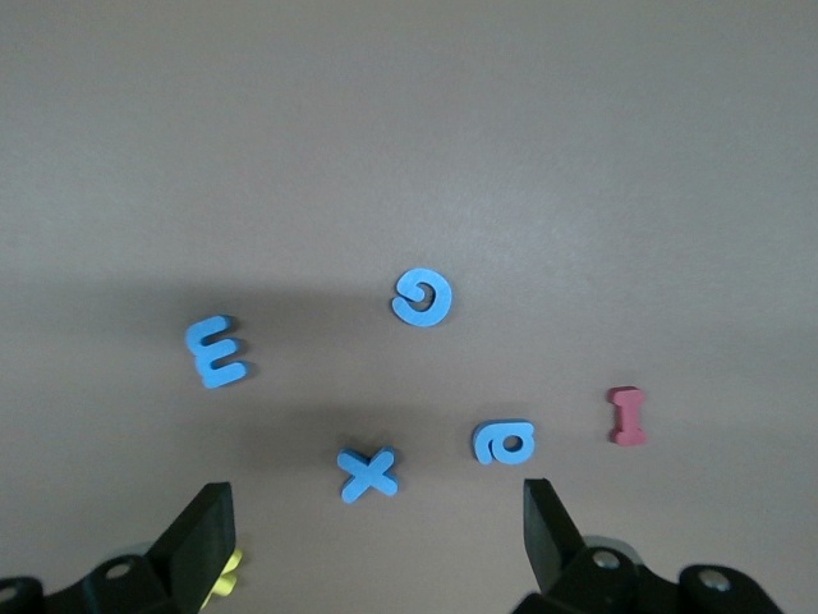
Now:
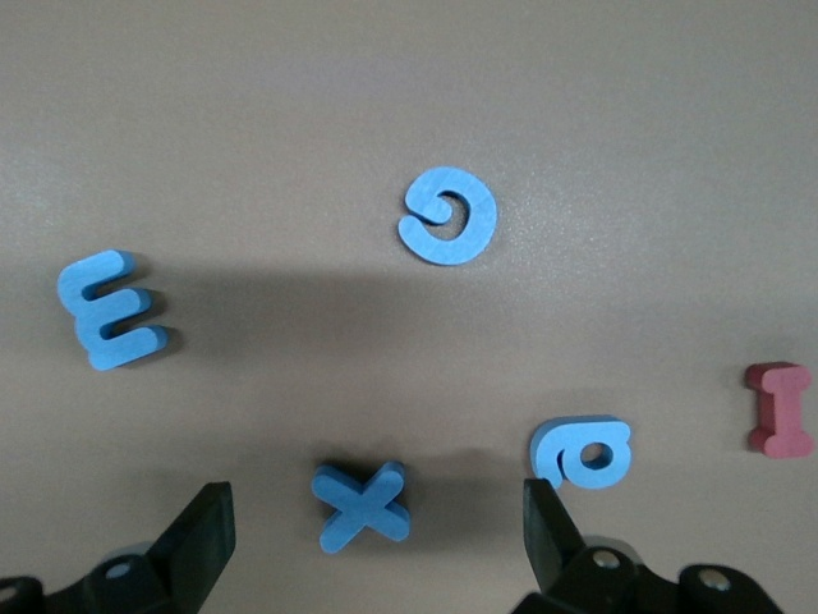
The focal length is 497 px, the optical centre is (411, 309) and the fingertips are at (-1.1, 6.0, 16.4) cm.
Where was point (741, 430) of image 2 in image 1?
[604, 428]
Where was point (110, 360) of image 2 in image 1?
[216, 382]
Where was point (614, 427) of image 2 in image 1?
[524, 426]
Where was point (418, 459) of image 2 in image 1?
[403, 444]
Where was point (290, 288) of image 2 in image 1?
[326, 338]
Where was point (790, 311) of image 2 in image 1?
[635, 355]
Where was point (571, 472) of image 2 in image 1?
[497, 453]
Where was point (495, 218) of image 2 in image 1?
[451, 298]
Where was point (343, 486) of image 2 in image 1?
[356, 461]
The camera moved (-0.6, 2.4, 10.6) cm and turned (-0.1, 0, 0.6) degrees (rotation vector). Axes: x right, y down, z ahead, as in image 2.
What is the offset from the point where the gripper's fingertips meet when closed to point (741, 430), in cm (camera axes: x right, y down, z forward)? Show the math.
In image 1: (604, 428)
Lens distortion: small
Without the rotation = (604, 428) rotated by (0.1, 0, -0.6) degrees = (605, 425)
Disparity in x = 605 - 741 = -136 px
Pixels from centre = 605 - 411 = 194 px
Depth = (focal length * move right - pixels from centre * move ahead) / disparity = (497 * (-0.6) - 194 * 10.6) / (-136) = (-298.2 - 2056.4) / (-136) = -2354.6 / (-136) = 17.3 cm
Right of the camera: about 11.6 cm
Down from the camera: about 4.3 cm
Offset = (right, down, depth) - fingertips = (11.6, 4.3, 17.3) - (-1.1, 6.0, 16.4) = (12.7, -1.7, 0.9) cm
Is that point where the fingertips would close? no
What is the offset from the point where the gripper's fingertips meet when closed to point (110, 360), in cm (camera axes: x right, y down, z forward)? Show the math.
In image 1: (216, 382)
Lens distortion: small
Without the rotation = (216, 382) rotated by (0.1, 0, -0.6) degrees = (217, 383)
Disparity in x = 217 - 110 = 107 px
Pixels from centre = 217 - 411 = -194 px
Depth = (focal length * move right - pixels from centre * move ahead) / disparity = (497 * (-0.6) - (-194) * 10.6) / 107 = (-298.2 - (-2056.4)) / 107 = 1758.2 / 107 = 16.4 cm
Right of the camera: about -10.1 cm
Down from the camera: about 1.7 cm
Offset = (right, down, depth) - fingertips = (-10.1, 1.7, 16.4) - (-1.1, 6.0, 16.4) = (-9.0, -4.3, 0.0) cm
Is that point where the fingertips would close? no
